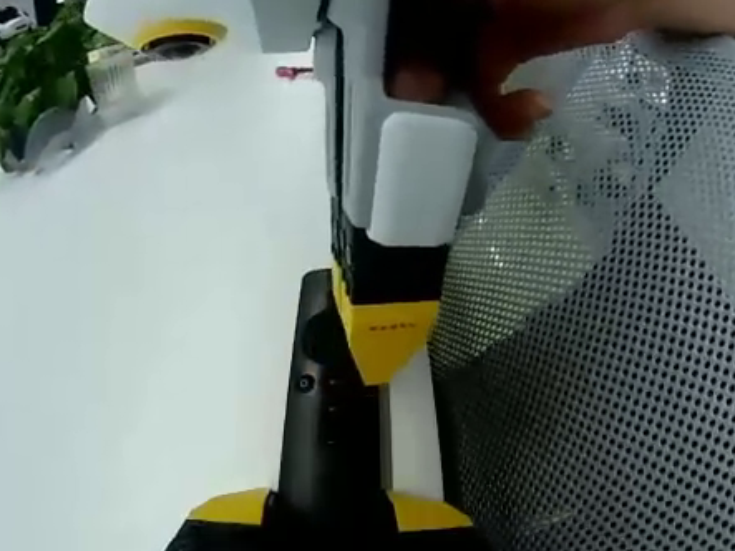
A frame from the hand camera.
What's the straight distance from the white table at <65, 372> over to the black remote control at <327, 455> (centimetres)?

15.8

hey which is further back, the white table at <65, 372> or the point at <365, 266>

white table at <65, 372>

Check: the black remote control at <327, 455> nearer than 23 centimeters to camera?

yes

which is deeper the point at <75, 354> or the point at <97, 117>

point at <97, 117>

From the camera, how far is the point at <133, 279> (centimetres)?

19.0

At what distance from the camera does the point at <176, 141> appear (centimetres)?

34.8

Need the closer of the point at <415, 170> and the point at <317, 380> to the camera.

point at <415, 170>

